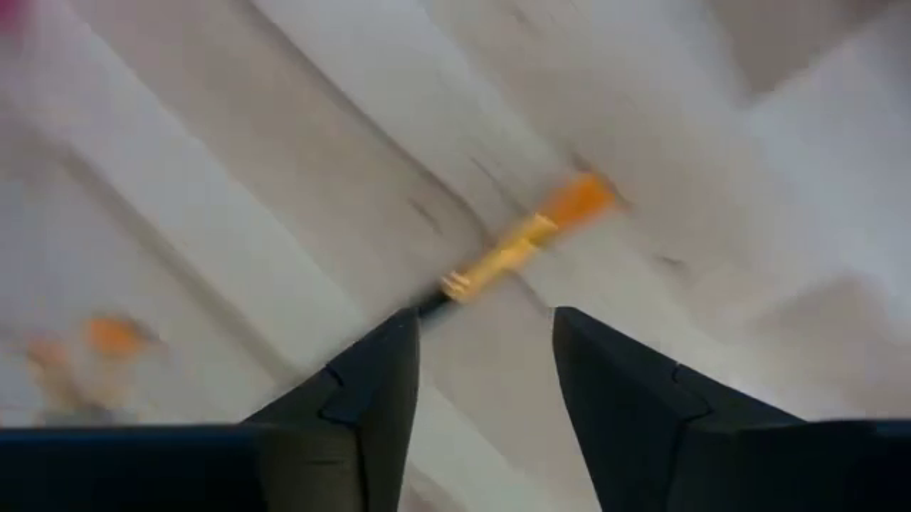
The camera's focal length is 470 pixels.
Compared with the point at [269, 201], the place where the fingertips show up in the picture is lower.
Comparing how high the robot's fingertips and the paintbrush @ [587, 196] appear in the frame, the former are lower.
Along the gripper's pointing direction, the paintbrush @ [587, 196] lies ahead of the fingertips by 4.2 cm.
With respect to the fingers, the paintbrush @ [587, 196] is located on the right.
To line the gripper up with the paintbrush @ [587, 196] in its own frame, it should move 3.0 cm right and 2.2 cm up.
